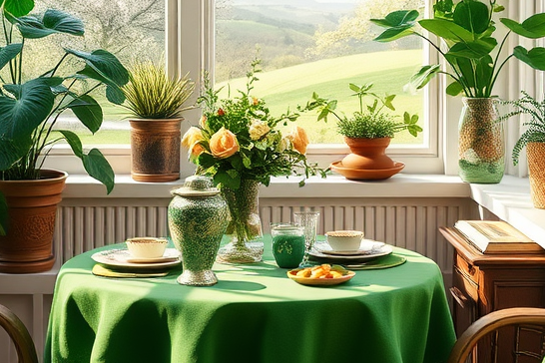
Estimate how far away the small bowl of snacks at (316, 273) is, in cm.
314.6
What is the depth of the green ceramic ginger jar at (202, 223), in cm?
318.2
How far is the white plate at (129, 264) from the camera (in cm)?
333.5
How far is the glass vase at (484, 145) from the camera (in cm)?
432.8
